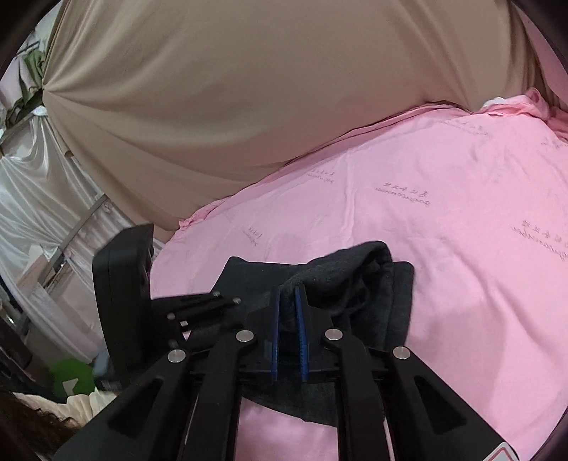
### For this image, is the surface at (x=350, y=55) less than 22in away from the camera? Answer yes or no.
Yes

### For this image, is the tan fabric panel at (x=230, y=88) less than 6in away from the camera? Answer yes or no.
No

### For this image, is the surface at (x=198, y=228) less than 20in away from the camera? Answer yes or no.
No

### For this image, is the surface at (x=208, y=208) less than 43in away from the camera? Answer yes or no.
Yes

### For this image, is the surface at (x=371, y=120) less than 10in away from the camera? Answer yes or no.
No

